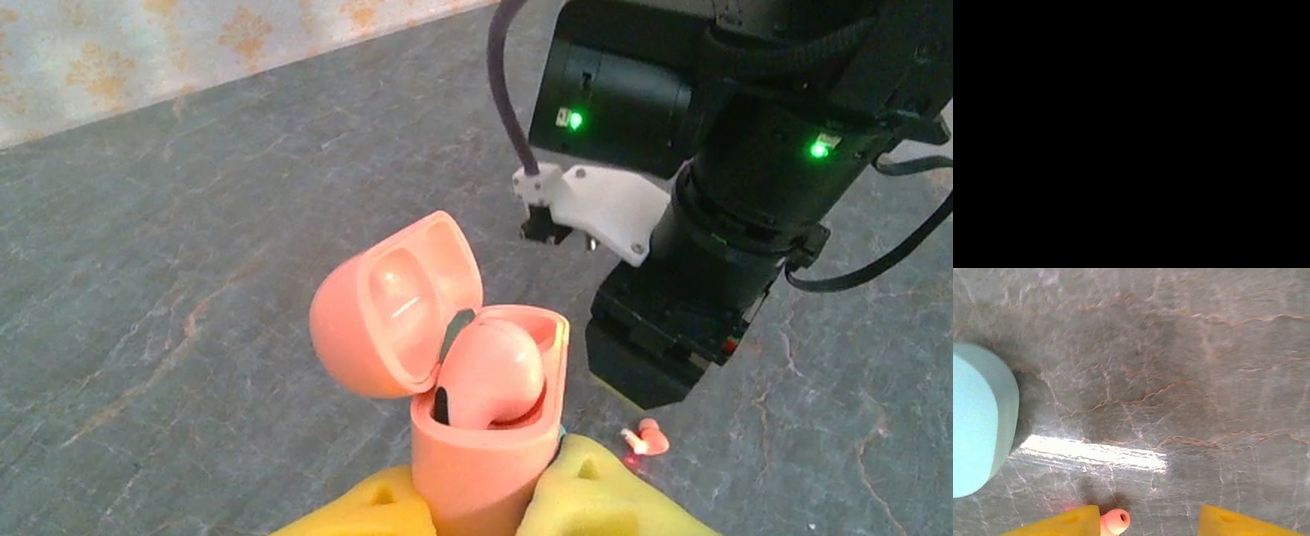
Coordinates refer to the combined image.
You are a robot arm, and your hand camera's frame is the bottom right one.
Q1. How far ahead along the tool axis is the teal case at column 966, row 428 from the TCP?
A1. 1.2 centimetres

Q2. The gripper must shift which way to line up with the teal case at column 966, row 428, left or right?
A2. left

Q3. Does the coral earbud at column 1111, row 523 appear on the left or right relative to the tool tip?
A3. left

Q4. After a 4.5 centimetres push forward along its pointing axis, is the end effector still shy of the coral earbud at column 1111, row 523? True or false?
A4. false

